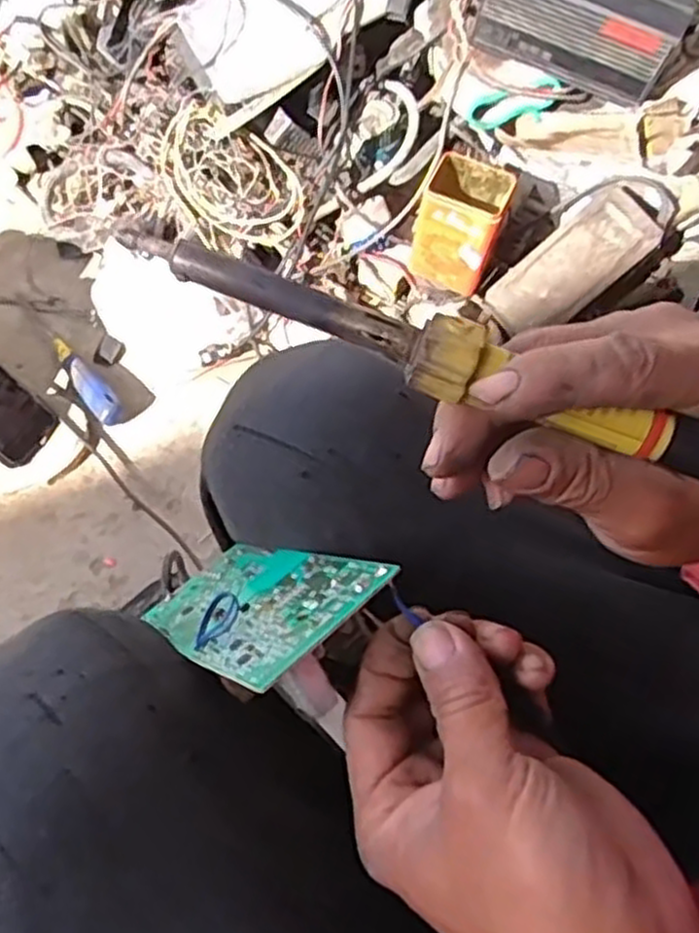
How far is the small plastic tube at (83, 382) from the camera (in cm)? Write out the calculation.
Endpoints: (55, 352), (121, 412)
Actual size ≈ 10.3 cm
Size in the image = √((121 - 55)² + (412 - 352)²) = 89 px
Focal length ≈ 780 px
Depth = focal length · actual size / size in the image = 780 · 10.3 / 89 = 90.3 cm
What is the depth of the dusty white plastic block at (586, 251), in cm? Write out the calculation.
Endpoints: (506, 335), (645, 201)
Actual size ≈ 22.2 cm
Size in the image = √((645 - 506)² + (335 - 201)²) = 193 px
Depth = focal length · actual size / size in the image = 780 · 22.2 / 193 = 89.7 cm
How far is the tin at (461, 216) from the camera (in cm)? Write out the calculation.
Endpoints: (479, 159), (432, 292)
Actual size ≈ 15.8 cm
Size in the image = √((479 - 432)² + (292 - 159)²) = 141 px
Depth = focal length · actual size / size in the image = 780 · 15.8 / 141 = 87.4 cm
